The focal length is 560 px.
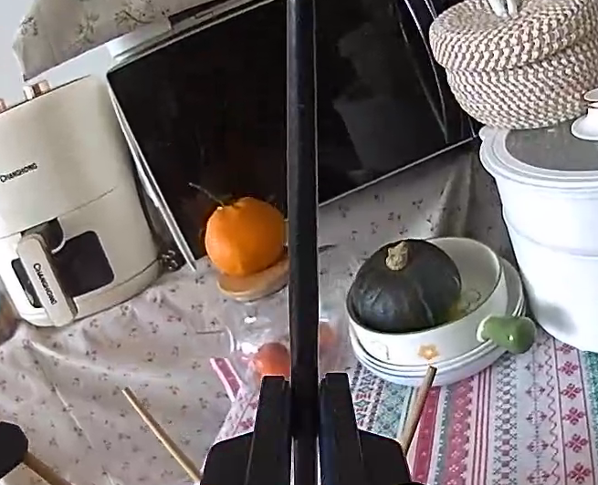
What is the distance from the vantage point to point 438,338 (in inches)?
17.60

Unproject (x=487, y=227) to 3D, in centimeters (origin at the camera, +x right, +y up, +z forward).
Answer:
(25.0, 2.0, 72.0)

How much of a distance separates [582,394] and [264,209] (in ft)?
1.09

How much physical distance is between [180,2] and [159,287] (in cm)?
36.3

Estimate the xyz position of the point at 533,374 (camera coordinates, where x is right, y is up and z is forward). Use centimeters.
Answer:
(20.5, -11.5, 45.2)

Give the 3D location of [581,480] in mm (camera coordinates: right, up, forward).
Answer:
(201, -170, 340)

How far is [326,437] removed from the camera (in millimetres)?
96

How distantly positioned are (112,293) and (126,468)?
0.869 ft

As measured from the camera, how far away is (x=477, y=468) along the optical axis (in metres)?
0.39

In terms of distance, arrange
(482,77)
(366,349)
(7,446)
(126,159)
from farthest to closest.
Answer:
(126,159) → (366,349) → (482,77) → (7,446)

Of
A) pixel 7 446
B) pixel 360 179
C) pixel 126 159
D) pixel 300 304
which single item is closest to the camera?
pixel 300 304

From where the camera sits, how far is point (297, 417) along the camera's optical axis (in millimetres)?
112

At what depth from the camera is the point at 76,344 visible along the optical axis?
2.267 ft

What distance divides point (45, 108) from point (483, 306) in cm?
53.2

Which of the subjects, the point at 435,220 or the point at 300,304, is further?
the point at 435,220

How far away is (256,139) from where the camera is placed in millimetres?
614

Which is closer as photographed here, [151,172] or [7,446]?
[7,446]

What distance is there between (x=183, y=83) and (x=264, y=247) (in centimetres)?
20.1

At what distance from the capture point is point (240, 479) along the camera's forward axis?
0.279 ft

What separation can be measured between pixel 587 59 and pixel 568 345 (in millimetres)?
253

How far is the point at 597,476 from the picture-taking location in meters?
0.34

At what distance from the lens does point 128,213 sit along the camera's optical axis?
700 millimetres

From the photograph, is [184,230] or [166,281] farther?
[166,281]
